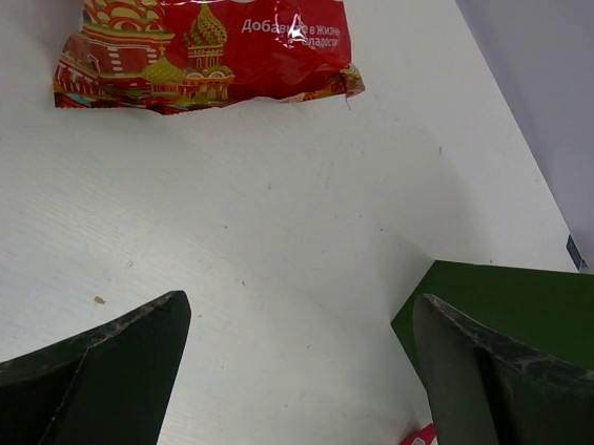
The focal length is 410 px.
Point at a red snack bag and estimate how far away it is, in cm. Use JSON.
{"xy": [166, 57], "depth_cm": 22.3}
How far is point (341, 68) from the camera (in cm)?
28.1
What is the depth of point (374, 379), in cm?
44.5
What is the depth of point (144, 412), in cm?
11.3
